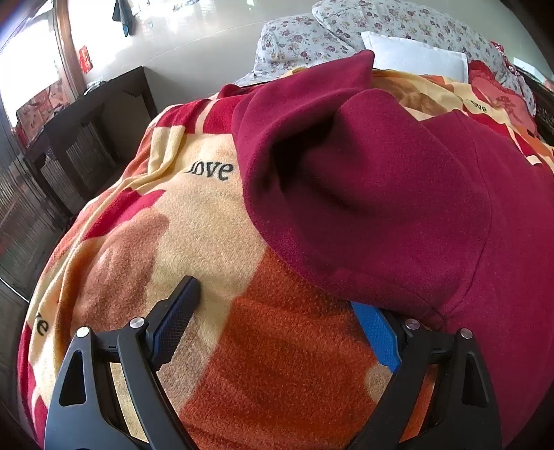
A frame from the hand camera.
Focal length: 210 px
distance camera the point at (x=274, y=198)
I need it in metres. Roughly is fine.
roughly 0.10 m

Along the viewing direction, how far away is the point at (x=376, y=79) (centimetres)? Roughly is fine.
roughly 22 cm

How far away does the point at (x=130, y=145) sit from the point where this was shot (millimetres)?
roughly 1610 mm

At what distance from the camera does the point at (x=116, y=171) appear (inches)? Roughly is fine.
roughly 68 in

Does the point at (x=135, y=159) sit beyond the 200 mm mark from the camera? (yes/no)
yes

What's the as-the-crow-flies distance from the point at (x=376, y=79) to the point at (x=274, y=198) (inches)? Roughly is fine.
roughly 10 in

